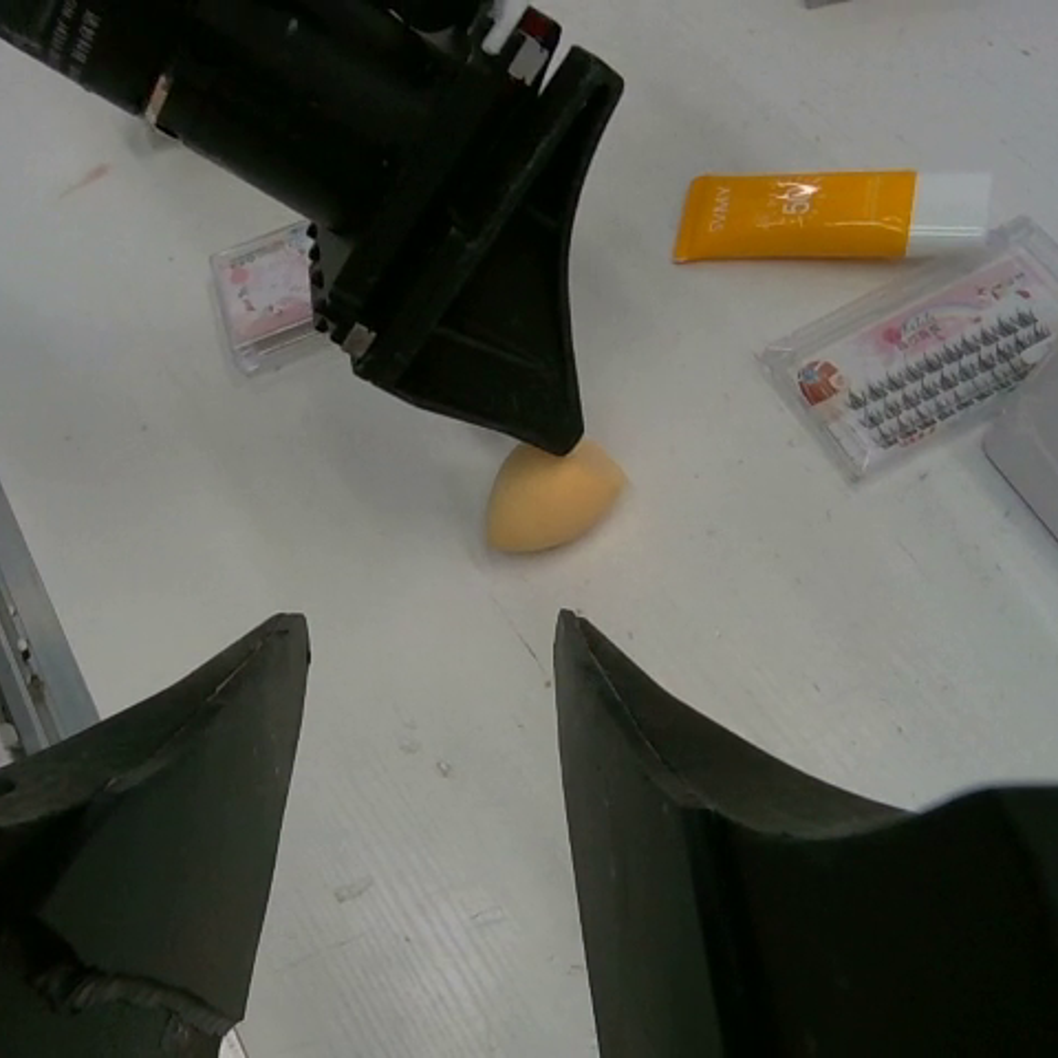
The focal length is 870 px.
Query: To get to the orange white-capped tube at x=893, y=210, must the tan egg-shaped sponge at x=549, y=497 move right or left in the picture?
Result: Right
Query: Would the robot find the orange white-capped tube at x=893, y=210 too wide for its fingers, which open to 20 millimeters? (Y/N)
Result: Y
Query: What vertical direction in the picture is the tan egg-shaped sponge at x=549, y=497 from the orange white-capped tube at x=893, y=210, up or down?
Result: Down
